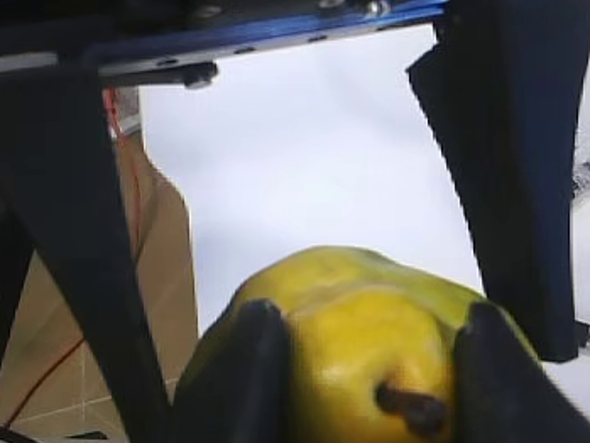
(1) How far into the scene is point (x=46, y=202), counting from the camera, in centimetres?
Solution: 14.4
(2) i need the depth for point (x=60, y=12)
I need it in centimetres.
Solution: 14.4
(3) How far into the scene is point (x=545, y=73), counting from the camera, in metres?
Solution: 0.157
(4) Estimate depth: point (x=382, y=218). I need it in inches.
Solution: 18.3
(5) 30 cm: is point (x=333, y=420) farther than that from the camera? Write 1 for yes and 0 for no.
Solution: 0
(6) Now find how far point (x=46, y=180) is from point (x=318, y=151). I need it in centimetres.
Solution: 36.2
